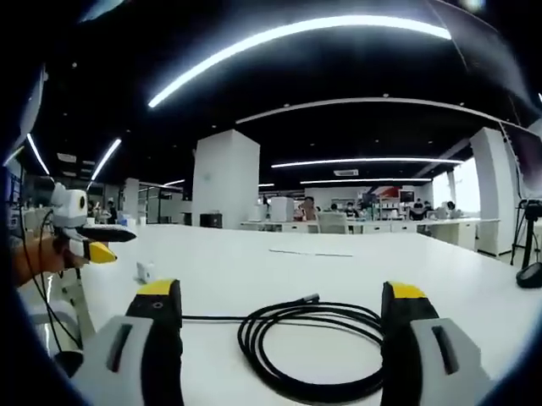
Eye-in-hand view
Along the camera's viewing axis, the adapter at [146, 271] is 244 mm out.
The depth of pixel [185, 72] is 1523 mm.
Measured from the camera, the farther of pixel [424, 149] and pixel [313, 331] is pixel [424, 149].
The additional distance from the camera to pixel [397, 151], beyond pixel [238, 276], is 3785 mm.
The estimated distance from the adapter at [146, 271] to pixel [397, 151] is 5570 mm.
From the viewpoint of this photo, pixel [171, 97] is 2186 mm away.
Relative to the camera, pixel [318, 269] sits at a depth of 420 mm.
